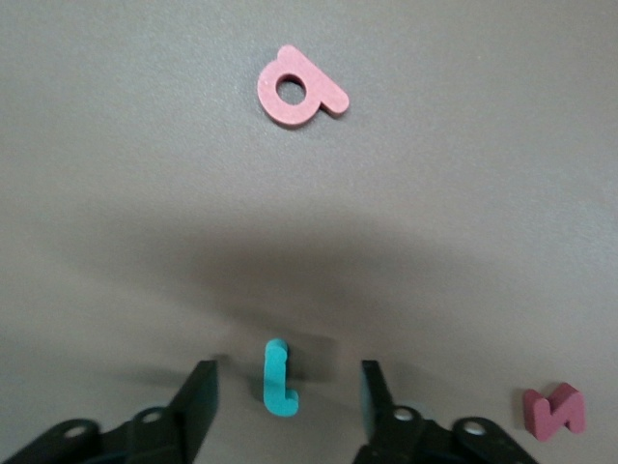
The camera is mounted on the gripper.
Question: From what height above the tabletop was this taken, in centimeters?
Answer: 15 cm

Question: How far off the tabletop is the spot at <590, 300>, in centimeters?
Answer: 0 cm

